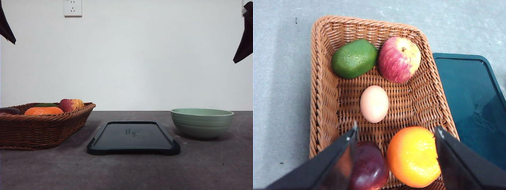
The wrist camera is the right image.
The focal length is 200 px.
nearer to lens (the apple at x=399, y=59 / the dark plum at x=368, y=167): the dark plum
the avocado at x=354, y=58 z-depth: 0.301 m
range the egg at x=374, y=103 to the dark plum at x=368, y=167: 0.092 m
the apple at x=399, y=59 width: 0.068 m
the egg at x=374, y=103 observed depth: 0.292 m
